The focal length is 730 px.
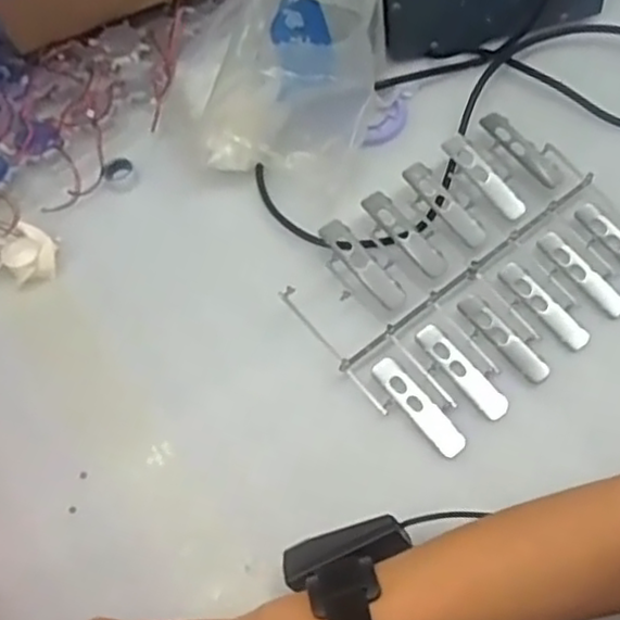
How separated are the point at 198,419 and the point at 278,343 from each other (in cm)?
7.2

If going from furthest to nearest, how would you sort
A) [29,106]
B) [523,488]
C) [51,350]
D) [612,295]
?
[29,106] → [51,350] → [612,295] → [523,488]

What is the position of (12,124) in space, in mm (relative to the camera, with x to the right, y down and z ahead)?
(-212, -130, 619)

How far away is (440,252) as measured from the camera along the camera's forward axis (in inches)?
20.14

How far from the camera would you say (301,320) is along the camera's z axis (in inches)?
19.85

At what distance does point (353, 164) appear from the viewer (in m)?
0.545

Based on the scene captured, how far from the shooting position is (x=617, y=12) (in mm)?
594

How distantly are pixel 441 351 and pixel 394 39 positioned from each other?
0.265 metres

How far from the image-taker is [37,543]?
1.522 ft

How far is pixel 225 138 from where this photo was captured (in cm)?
55.5

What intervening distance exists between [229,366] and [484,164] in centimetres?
23.3

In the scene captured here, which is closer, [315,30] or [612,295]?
[612,295]

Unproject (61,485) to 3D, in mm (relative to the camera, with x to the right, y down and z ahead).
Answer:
(-154, 113, 484)

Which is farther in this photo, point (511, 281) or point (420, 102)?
point (420, 102)

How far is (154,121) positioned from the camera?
60.9 cm

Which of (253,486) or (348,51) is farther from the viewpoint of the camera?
(348,51)

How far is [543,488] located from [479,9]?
0.375m

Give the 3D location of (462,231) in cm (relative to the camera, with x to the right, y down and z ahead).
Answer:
(10.8, -5.4, 51.8)

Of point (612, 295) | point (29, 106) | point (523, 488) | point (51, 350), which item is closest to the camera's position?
point (523, 488)

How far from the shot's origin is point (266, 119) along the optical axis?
21.29 inches

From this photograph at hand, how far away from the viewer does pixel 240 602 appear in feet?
1.384

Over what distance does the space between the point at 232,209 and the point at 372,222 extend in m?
0.103

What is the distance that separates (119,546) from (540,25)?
502mm
